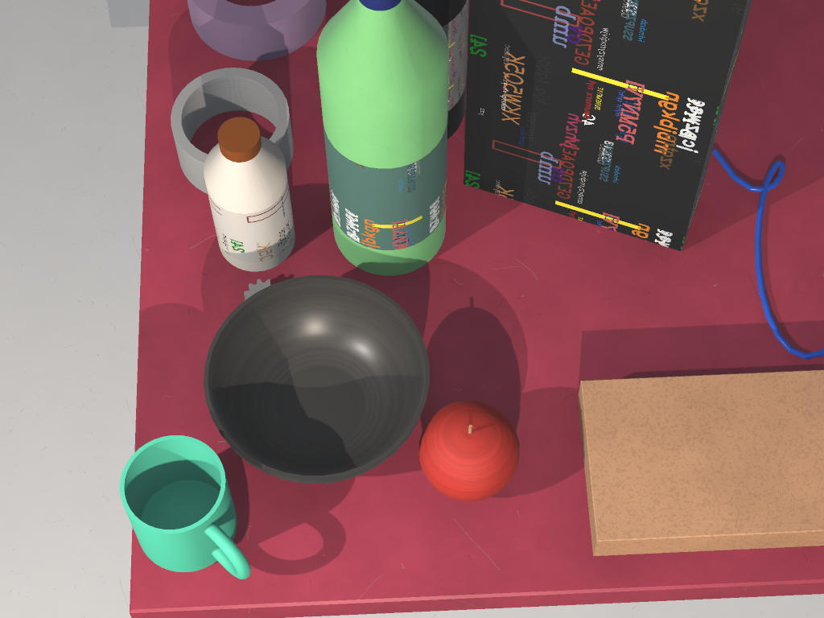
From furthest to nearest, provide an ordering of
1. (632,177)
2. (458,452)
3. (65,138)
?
(65,138) > (632,177) > (458,452)

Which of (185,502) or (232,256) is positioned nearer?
(185,502)

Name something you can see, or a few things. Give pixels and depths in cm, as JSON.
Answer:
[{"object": "mug", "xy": [179, 500], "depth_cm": 125.6}, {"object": "bottle", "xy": [249, 197], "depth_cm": 125.4}]

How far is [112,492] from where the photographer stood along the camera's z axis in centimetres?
215.7

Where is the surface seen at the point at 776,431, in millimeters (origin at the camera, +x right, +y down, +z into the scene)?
(261, 88, 1247)

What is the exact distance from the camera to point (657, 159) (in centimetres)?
125.4

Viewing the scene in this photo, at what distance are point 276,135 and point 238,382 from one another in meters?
0.20

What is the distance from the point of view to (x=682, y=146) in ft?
4.03

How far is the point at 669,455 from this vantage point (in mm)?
1239

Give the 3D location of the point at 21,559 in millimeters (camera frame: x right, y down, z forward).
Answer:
(-475, 305, 2117)

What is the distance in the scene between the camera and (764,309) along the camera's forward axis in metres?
1.32

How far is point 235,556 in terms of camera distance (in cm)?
117.3

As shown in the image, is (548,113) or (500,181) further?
(500,181)

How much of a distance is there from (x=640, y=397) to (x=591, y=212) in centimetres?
16.7

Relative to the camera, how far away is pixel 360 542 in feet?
4.08

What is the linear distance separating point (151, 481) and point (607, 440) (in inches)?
12.87

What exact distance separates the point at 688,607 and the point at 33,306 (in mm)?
923

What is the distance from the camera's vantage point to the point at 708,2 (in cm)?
108.6
